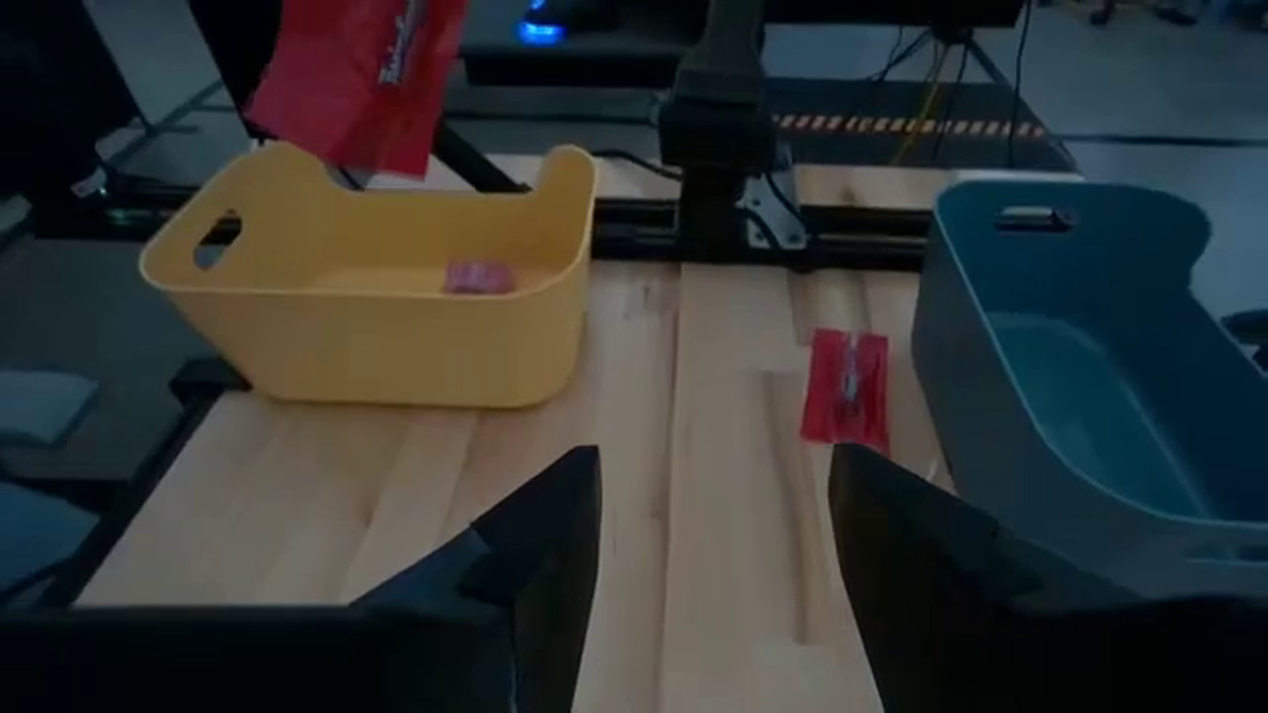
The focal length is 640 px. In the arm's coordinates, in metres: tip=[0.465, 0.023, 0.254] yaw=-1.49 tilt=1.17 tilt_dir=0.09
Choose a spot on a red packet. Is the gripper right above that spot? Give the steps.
Red packet: pixel (846, 412)
Going straight down, the gripper lands: below the image
Gap right in the image ≈ 0.130 m
Gap up in the image ≈ 0.234 m
Image right, in the arm's axes = (cos(yaw), sin(yaw)) = (cos(-1.49), sin(-1.49)) = (0.081, -0.997)
Image up, in the arm's axes = (-sin(yaw), cos(yaw)) = (0.997, 0.081)
Move = gap right · image right + gap up · image up = 0.130 · (0.081, -0.997) + 0.234 · (0.997, 0.081) = (0.244, -0.111) m
New position = tip + move = (0.465, 0.023) + (0.244, -0.111) = (0.709, -0.088) m
Distance to move = √(0.244² + (-0.111)²) = 0.268 m
Lined up (within 0.02 m)? 0.268 ≥ 0.02, so no
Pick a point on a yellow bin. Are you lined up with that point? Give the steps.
Yellow bin: pixel (319, 305)
Going straight down, the gripper lands: below the image
Gap right in the image ≈ -0.199 m
Gap up in the image ≈ 0.223 m
Image right, in the arm's axes = (cos(yaw), sin(yaw)) = (cos(-1.49), sin(-1.49)) = (0.081, -0.997)
Image up, in the arm's axes = (-sin(yaw), cos(yaw)) = (0.997, 0.081)
Move = gap right · image right + gap up · image up = -0.199 · (0.081, -0.997) + 0.223 · (0.997, 0.081) = (0.206, 0.216) m
New position = tip + move = (0.465, 0.023) + (0.206, 0.216) = (0.671, 0.239) m
Distance to move = √(0.206² + 0.216²) = 0.298 m
Lined up (within 0.02 m)? 0.298 ≥ 0.02, so no
